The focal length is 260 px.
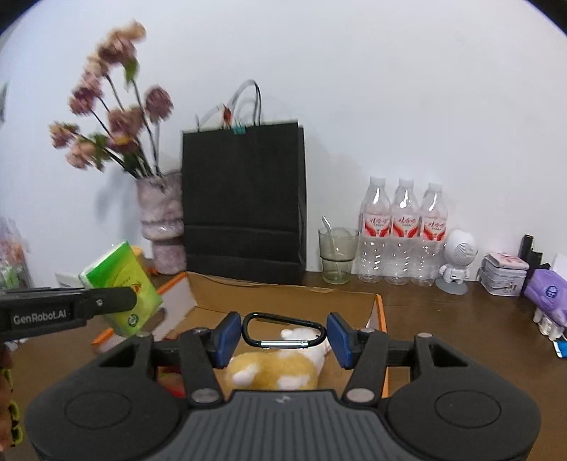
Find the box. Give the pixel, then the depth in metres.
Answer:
[284, 295], 0.409 metres

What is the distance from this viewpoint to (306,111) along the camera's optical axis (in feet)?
1.669

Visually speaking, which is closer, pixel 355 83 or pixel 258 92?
pixel 355 83

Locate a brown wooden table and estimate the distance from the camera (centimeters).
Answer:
[443, 318], 41.3 centimeters

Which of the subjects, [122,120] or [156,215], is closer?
[122,120]

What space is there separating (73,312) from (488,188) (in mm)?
704

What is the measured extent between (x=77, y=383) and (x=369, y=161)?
22.70 inches

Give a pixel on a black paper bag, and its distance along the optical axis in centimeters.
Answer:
(244,201), 49.3 centimeters

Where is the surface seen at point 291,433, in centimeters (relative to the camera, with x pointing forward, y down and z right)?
(4.4, 3.6, 0.1)

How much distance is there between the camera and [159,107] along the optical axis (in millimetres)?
398

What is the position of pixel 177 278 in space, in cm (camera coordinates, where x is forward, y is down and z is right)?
(42.4, 4.0, -18.3)

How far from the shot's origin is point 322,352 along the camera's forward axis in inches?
12.26

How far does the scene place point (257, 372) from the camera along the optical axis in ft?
0.835

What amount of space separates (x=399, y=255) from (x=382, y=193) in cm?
13.7

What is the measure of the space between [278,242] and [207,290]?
161mm

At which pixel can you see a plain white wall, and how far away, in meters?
(389,88), 0.446 meters

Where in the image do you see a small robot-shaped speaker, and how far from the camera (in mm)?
(457, 261), 477 mm

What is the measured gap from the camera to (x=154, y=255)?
1.972ft

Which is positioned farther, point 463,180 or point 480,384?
point 463,180

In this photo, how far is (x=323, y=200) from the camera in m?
0.574

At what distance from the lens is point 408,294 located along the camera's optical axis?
506 millimetres

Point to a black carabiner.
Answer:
(284, 330)

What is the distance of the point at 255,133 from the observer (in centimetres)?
44.8
